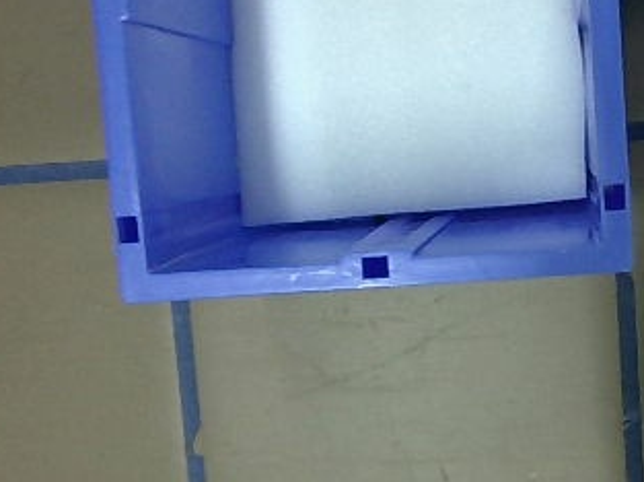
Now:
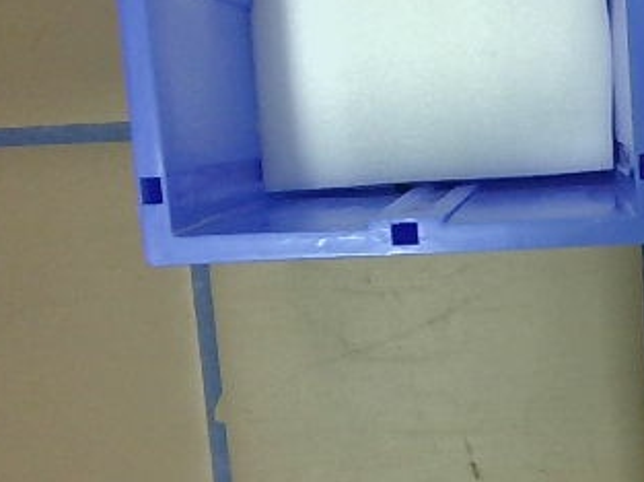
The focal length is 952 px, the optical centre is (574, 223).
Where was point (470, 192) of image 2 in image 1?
[444, 224]
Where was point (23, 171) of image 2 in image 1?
[1, 207]
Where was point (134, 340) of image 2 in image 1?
[113, 374]
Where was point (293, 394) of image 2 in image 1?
[272, 425]
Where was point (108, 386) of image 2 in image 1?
[86, 420]
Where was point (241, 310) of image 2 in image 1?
[220, 341]
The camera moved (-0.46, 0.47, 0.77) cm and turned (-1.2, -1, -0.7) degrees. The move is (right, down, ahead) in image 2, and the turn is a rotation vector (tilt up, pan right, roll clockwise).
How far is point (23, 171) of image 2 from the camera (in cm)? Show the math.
Match in image 1: (1, 207)
Lens distortion: small
Without the rotation = (1, 207) rotated by (1.2, 1, 0.7) degrees = (23, 180)
Shift in y = 180 - 171 = 9 px, too small to triangulate
Estimated depth ≈ 50.6 cm
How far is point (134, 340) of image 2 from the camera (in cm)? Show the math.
Match in image 1: (113, 374)
Lens distortion: small
Without the rotation = (113, 374) rotated by (1.2, 1, 0.7) degrees = (133, 347)
Shift in y = 347 - 340 = 7 px, too small to triangulate
Estimated depth ≈ 51.8 cm
